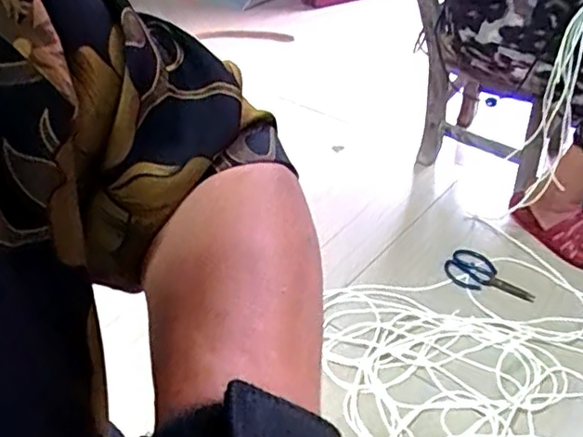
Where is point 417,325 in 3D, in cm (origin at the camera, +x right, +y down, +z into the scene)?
(22.3, 18.8, 108.8)

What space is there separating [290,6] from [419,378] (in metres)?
1.832

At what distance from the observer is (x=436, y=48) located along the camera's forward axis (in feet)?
4.262

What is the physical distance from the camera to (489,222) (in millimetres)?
1301

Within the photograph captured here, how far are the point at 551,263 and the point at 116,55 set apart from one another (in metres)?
1.138

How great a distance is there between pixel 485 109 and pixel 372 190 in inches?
13.33

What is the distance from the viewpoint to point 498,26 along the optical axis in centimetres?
111.2

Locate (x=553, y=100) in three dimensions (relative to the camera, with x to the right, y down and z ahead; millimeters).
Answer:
(465, -209, 1066)

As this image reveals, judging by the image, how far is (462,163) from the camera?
56.77 inches

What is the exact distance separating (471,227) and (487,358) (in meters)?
0.361

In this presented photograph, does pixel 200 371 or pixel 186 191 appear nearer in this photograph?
pixel 200 371

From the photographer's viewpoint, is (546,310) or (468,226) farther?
(468,226)

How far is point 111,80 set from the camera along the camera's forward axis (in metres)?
0.225

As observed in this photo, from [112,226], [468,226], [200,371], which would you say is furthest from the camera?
[468,226]

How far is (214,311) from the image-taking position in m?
0.201

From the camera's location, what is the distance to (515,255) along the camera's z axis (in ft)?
4.006

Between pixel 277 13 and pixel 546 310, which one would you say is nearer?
pixel 546 310

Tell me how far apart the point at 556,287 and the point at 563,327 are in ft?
0.310

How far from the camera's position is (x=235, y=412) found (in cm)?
15.7

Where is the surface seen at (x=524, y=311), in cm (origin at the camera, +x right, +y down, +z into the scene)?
(42.7, 17.0, 112.1)

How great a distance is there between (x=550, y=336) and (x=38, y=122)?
1.049 metres

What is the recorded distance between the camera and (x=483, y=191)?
1.446m

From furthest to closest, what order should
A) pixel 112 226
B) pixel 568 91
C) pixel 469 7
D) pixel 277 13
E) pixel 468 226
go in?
pixel 277 13
pixel 468 226
pixel 469 7
pixel 568 91
pixel 112 226
